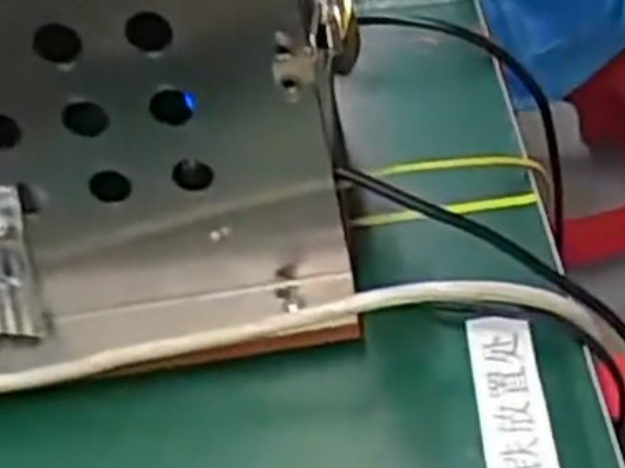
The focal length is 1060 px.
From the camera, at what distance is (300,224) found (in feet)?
1.486

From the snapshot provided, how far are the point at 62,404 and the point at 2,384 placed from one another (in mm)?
23

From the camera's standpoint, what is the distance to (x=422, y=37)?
22.51 inches

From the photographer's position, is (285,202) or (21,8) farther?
(285,202)

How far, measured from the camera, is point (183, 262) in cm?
45.5

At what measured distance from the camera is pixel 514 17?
108.1 centimetres

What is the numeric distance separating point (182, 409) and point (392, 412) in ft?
0.262

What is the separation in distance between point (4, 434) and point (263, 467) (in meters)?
0.101

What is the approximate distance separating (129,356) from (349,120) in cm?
23.2

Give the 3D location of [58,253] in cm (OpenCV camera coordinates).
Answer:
(-10.3, 0.8, 46.5)

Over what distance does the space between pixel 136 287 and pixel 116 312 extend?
0.044 feet

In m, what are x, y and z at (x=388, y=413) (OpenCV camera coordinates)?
(0.029, 0.069, 0.408)

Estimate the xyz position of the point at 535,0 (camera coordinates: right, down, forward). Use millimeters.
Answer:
(225, -237, 1057)

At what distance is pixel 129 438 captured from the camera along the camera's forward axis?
1.350 feet

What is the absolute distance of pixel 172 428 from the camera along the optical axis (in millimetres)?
412

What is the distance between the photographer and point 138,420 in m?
0.416

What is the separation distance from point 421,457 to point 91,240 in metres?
0.173

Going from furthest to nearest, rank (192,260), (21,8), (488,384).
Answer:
(192,260)
(488,384)
(21,8)

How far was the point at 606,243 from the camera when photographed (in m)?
1.371

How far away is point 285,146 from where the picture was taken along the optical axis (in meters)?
0.530

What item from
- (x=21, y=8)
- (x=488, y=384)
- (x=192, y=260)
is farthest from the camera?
(x=192, y=260)

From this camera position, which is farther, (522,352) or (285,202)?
(285,202)
